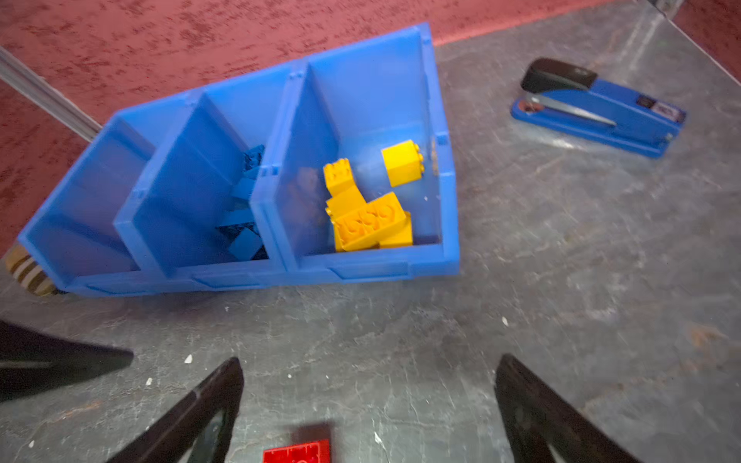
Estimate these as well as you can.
(1) Reading the image line by line, starting at the top like a page of text, which of the stapler or the yellow brick at [338, 172] comes earlier?
Solution: the stapler
(2) To drag the stapler toward the middle of the image, which side of it do you hold, right or left?
Solution: left
(3) If y grows downward from the top of the photo, does the yellow brick at [338, 172] have a bigger y than the stapler?
Solution: yes
(4) If a cover slid in from the right edge of the image, would the stapler be hidden after or before the yellow lego at [402, 156]?
Solution: before
